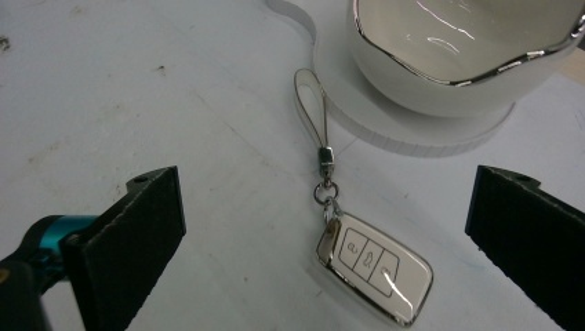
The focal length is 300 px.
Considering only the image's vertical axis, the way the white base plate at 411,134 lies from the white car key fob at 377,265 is up.
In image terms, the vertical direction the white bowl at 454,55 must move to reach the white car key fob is down.
